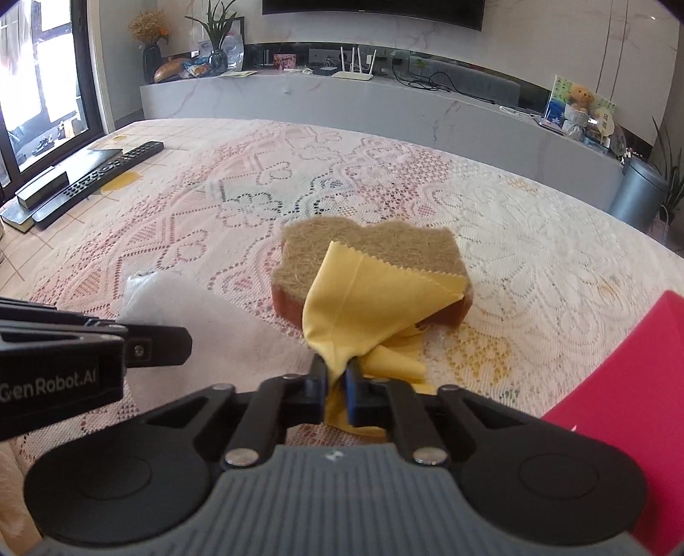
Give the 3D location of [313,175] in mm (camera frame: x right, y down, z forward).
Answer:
(-25, -118, 324)

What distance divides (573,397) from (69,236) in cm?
42.3

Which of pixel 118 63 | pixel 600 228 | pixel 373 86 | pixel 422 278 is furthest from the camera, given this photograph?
pixel 118 63

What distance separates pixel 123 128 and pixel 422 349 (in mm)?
734

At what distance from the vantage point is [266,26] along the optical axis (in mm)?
1471

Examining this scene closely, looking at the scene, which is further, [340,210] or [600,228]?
[600,228]

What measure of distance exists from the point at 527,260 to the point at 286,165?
268 mm

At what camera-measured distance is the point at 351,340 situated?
13.9 cm

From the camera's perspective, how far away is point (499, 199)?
32.3cm

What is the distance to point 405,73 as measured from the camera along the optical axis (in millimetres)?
1448

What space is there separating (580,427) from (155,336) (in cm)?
16.6

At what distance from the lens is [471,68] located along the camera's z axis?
4.239 ft

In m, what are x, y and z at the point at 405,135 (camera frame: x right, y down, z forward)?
(0.343, -0.767, 1.469)

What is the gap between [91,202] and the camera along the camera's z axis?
301mm

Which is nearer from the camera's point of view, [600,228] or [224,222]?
[224,222]

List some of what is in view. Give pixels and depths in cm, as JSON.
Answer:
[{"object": "sponge", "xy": [399, 244], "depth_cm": 20.0}]

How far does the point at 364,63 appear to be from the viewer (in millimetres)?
1444

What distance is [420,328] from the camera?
19.2cm
